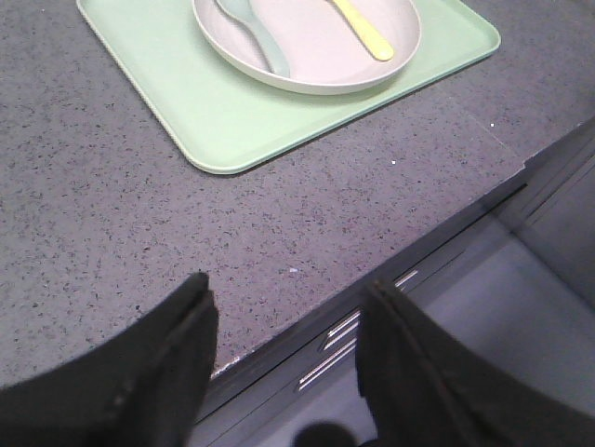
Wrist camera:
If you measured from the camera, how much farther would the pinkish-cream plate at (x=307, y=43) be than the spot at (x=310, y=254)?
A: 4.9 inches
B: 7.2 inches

A: 4.9 inches

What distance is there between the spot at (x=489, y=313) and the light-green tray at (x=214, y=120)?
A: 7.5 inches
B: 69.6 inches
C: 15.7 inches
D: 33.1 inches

D: 33.1 inches

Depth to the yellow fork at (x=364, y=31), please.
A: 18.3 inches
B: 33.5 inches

A: 18.3 inches

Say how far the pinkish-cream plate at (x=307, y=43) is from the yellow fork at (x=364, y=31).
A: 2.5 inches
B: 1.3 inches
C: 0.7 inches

A: 2.5 inches

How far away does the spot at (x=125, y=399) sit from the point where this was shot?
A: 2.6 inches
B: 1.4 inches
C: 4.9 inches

A: 2.6 inches

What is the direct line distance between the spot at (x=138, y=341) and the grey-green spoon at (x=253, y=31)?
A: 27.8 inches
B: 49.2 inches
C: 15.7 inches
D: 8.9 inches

C: 15.7 inches

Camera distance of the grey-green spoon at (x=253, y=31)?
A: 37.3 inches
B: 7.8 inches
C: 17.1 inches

C: 17.1 inches

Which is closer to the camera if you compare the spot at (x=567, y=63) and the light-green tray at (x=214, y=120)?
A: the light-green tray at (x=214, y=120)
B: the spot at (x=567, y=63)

A: the light-green tray at (x=214, y=120)

